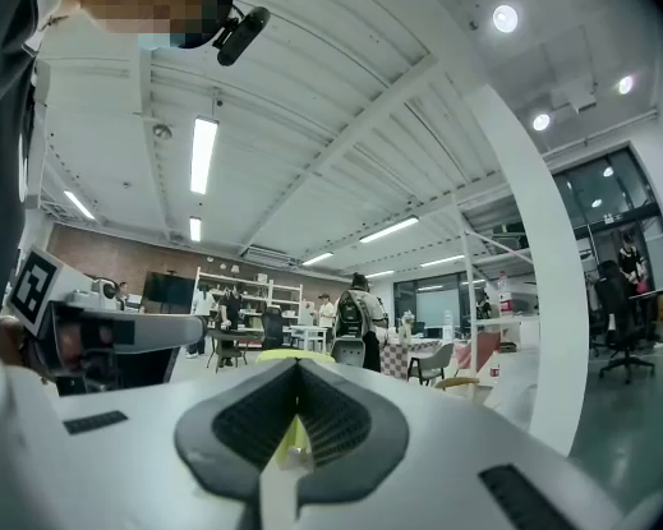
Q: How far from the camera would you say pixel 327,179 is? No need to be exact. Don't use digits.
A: two hundred sixty-five centimetres
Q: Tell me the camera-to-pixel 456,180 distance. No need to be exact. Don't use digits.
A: two hundred fifty-one centimetres
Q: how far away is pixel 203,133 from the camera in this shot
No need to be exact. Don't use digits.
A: one hundred twenty-six centimetres
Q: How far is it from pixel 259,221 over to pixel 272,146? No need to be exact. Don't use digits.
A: one hundred ninety-seven centimetres
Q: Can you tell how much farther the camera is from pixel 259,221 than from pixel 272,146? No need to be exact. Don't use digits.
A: one hundred seventy-two centimetres
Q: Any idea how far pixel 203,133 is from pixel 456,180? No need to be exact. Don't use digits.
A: three hundred seventeen centimetres
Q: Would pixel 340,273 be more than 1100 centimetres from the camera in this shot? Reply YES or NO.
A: NO
